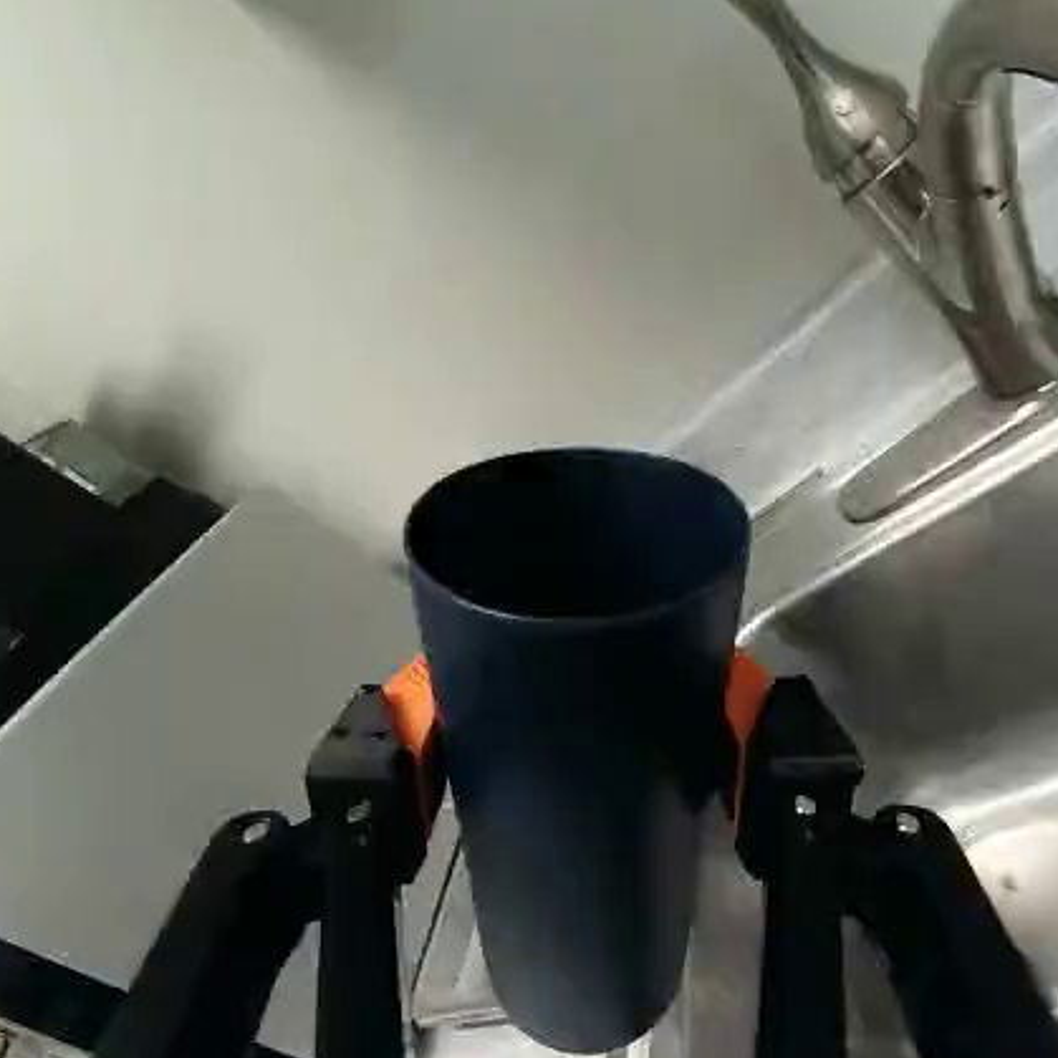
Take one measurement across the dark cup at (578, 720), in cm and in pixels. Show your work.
Real size ≈ 15.9 cm
Opposite edges: (578, 450), (578, 1051)
Apparent size = 1051 - 450 = 601 px
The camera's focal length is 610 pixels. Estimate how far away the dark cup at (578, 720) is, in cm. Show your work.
Distance from the camera = focal length × real size / apparent size = 610 × 15.9 / 601 = 16.1 cm
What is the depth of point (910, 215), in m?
0.287
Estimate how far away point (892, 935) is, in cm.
11.3
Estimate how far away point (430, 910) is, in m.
0.435
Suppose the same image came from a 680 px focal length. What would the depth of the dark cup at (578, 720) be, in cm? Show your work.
Distance from the camera = focal length × real size / apparent size = 680 × 15.9 / 601 = 18.0 cm
